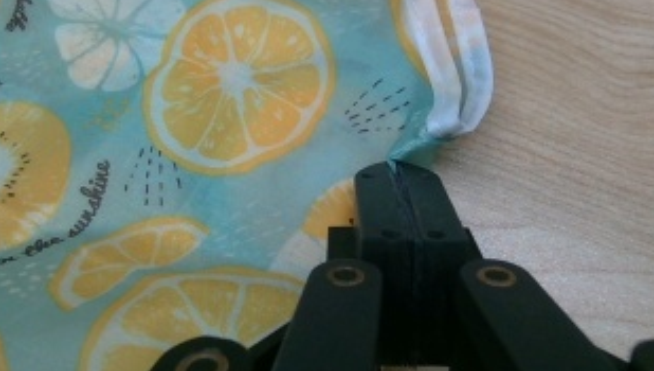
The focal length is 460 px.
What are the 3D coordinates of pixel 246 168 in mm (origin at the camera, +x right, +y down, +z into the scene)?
(-17, -4, 100)

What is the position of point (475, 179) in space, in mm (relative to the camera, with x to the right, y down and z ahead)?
(37, -2, 112)

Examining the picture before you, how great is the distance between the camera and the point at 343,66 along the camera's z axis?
105 millimetres

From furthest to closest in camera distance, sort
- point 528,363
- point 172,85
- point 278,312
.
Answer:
1. point 172,85
2. point 278,312
3. point 528,363

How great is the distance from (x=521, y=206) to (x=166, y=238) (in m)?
0.081

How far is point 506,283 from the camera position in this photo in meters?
0.068

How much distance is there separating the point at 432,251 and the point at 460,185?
3.9 centimetres

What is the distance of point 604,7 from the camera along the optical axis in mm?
118

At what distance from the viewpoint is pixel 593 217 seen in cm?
10.5

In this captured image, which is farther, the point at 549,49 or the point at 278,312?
the point at 549,49

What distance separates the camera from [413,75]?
10.1 centimetres

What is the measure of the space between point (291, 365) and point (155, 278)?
0.173 ft

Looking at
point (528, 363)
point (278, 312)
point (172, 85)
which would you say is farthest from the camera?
point (172, 85)

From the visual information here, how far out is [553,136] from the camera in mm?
111

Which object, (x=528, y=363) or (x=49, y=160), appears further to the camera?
(x=49, y=160)

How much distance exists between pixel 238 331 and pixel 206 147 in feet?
0.132

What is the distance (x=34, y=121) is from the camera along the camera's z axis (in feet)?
0.379

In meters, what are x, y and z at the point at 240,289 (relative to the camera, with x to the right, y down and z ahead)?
(-0.017, 0.021, 0.094)

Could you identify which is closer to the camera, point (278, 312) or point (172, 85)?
point (278, 312)

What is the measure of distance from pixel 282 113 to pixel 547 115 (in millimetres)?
66

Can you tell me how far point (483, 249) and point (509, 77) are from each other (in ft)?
0.149

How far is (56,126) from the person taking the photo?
0.115 meters

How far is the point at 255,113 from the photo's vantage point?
105 millimetres
